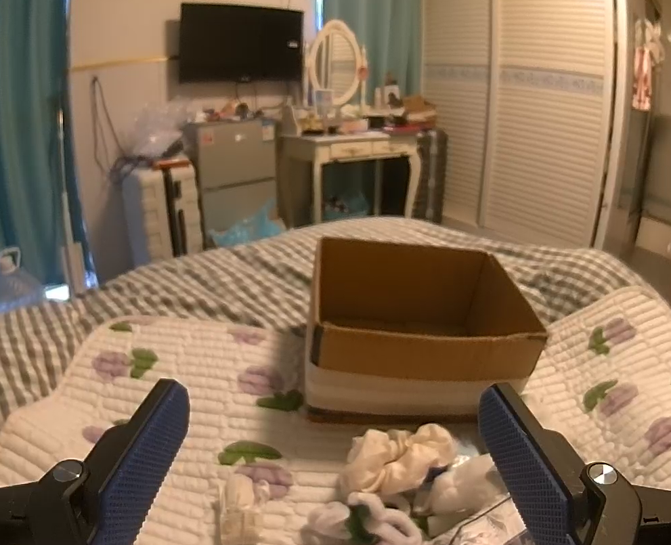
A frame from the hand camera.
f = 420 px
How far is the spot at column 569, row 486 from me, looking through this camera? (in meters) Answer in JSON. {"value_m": 0.07}
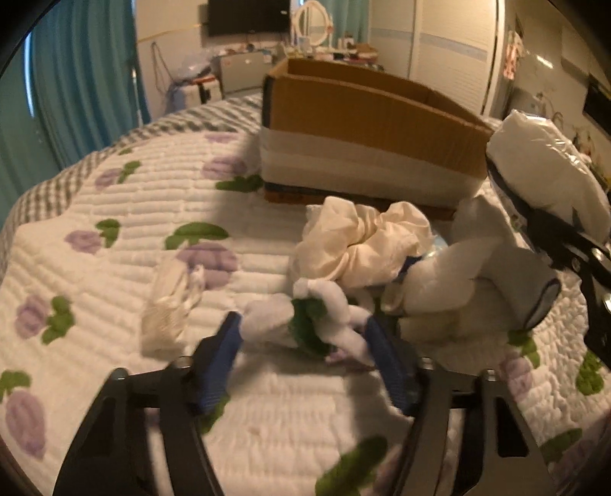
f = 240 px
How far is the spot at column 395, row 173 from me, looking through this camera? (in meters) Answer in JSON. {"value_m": 0.17}
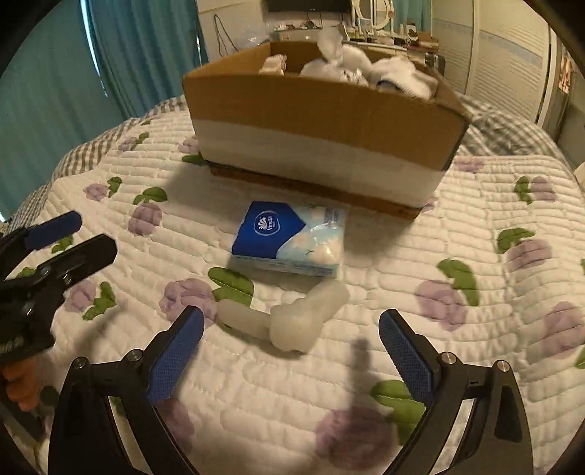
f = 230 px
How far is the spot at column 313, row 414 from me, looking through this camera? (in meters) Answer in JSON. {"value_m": 0.10}
